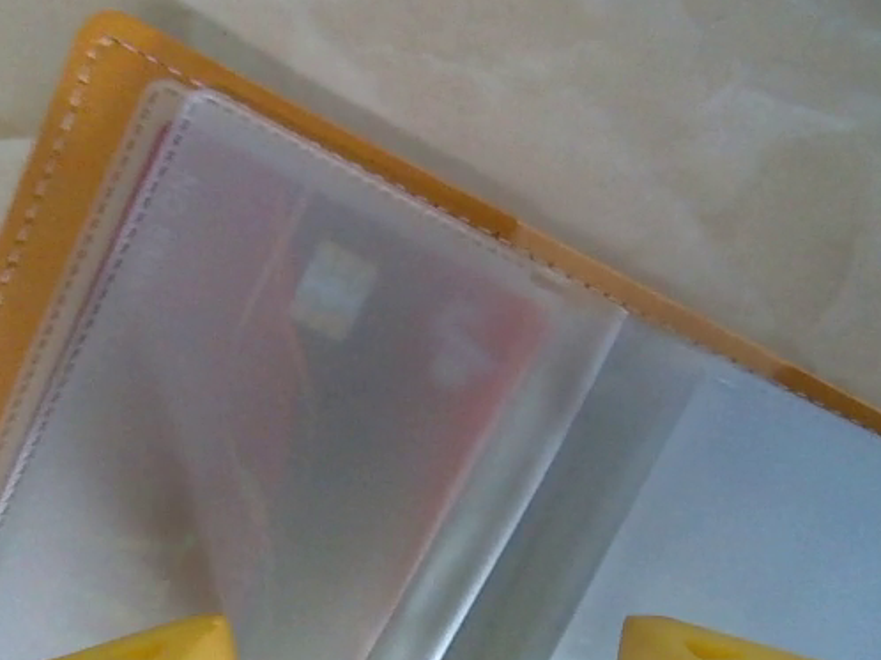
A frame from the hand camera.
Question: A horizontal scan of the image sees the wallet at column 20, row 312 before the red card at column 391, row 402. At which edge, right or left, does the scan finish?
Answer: right

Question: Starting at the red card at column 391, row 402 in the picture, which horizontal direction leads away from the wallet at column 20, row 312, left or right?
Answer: right

